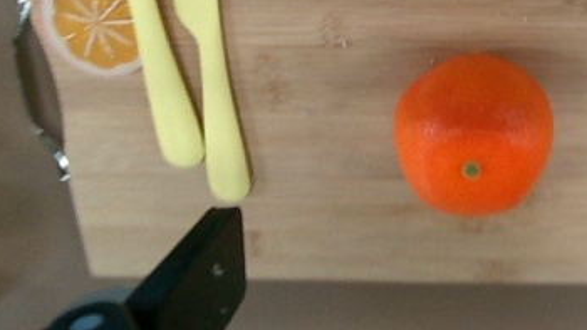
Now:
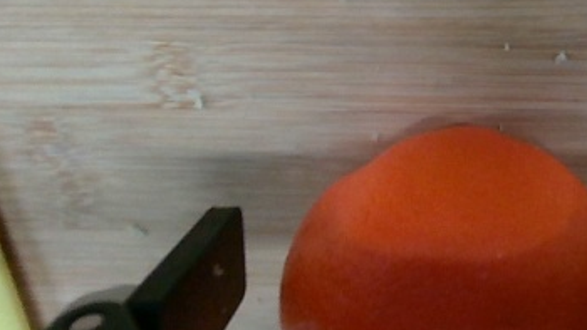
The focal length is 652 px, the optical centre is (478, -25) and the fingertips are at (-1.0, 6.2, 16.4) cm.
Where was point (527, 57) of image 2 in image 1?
[508, 20]
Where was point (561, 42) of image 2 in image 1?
[524, 12]
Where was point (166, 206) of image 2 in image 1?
[322, 100]
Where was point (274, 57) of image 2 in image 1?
[383, 20]
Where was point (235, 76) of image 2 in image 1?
[363, 30]
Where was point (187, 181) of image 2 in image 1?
[334, 85]
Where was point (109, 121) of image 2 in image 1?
[298, 54]
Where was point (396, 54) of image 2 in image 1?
[443, 18]
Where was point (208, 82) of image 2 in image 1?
[349, 33]
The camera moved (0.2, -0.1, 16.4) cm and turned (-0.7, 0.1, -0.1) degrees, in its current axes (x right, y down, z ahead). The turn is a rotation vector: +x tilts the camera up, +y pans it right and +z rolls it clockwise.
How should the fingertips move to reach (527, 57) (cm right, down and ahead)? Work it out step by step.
In image 1: (508, 20)
Lens distortion: small
Corrected for the turn = (508, 20) rotated by (0.7, -0.1, 0.1) degrees = (507, 12)
Disparity in y = 12 - 57 = -45 px
Pixels from centre = 12 - (-25) = 37 px
Depth = (focal length · move down - pixels from centre · move ahead) / disparity = (652 · (-0.1) - 37 · 16.4) / (-45) = (-65.2 - 606.8) / (-45) = -672 / (-45) = 14.9 cm
Right of the camera = (x - centre x) · depth / focal length = (527 - 478) · 14.9 / 652 = 1.1 cm
Down from the camera = (y - centre y) · depth / focal length = (57 - (-25)) · 14.9 / 652 = 1.9 cm
Offset = (right, down, depth) - fingertips = (1.1, 1.9, 14.9) - (-1.0, 6.2, 16.4) = (2.1, -4.3, -1.5) cm
Is that point where the fingertips would close? no
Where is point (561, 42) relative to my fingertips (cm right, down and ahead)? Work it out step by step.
In image 1: (524, 12)
Lens distortion: small
Corrected for the turn = (524, 12) rotated by (0.7, -0.1, 0.1) degrees = (523, 4)
Disparity in x = 523 - 561 = -38 px
Pixels from centre = 523 - 478 = 45 px
Depth = (focal length · move right - pixels from centre · move ahead) / disparity = (652 · 0.2 - 45 · 16.4) / (-38) = (130.4 - 738) / (-38) = -607.6 / (-38) = 16.0 cm
Right of the camera = (x - centre x) · depth / focal length = (561 - 478) · 16.0 / 652 = 2.0 cm
Down from the camera = (y - centre y) · depth / focal length = (42 - (-25)) · 16.0 / 652 = 1.6 cm
Offset = (right, down, depth) - fingertips = (2.0, 1.6, 16.0) - (-1.0, 6.2, 16.4) = (3.0, -4.6, -0.4) cm
Is that point where the fingertips would close? no
